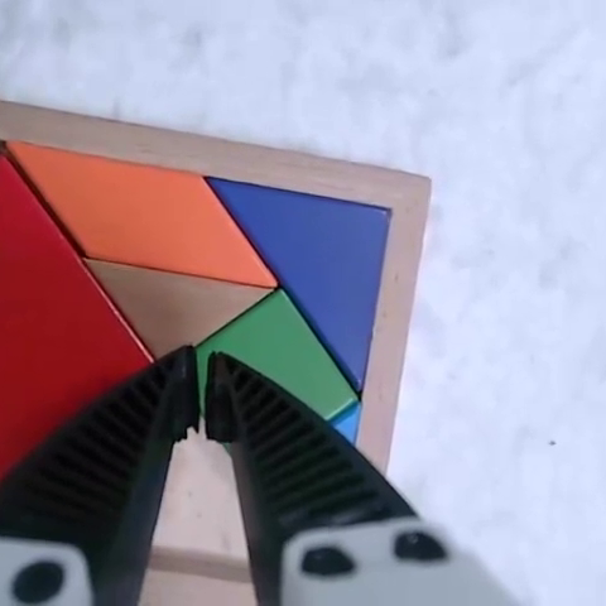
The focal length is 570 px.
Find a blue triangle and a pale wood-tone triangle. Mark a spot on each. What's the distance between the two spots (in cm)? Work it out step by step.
Blue triangle: at (318, 243), depth ≈ 14.4 cm
Pale wood-tone triangle: at (174, 309), depth ≈ 14.3 cm
Offset in the image plane ≈ 4.0 cm
Depth offset = 14.4 - 14.3 = 0.1 cm
Distance = √(offset in the image plane² + depth offset²) = √(4.0² + 0.1²) = 4.0 cm
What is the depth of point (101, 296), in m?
0.142
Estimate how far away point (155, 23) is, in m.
0.151
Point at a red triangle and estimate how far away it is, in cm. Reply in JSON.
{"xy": [48, 344], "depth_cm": 14.3}
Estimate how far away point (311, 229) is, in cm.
14.3
